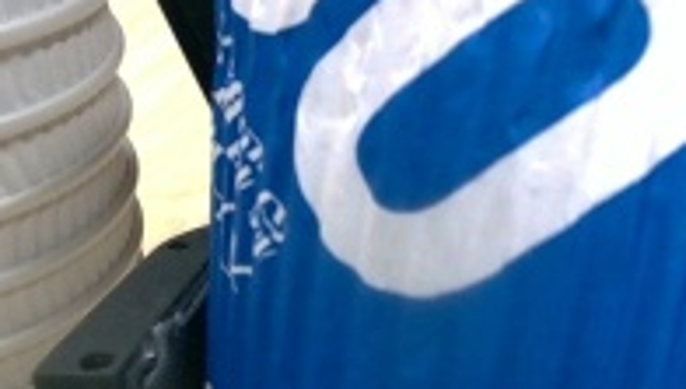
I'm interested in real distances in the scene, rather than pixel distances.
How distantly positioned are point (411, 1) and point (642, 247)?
2.3 cm

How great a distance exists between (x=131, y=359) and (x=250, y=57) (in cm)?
3.0

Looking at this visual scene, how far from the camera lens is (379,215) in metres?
0.055

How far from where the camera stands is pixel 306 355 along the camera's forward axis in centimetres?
6.0

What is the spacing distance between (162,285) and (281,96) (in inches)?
1.41

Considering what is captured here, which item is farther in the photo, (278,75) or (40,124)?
(40,124)

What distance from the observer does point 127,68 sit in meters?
0.390

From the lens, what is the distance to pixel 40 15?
0.421 feet

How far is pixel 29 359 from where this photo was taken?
0.157 meters

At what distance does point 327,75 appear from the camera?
5.7 cm

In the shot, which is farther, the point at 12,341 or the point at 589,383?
the point at 12,341

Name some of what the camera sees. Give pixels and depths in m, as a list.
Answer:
- cup [544,219]: 0.051 m

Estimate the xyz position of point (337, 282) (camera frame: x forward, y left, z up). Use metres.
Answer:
(0.058, 0.000, -0.007)

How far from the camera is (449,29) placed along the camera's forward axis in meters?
0.051

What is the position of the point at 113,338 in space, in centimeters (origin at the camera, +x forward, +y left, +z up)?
(7.6, 2.2, -1.4)

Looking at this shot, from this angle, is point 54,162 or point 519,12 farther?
point 54,162

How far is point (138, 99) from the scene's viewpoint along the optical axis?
0.364 m
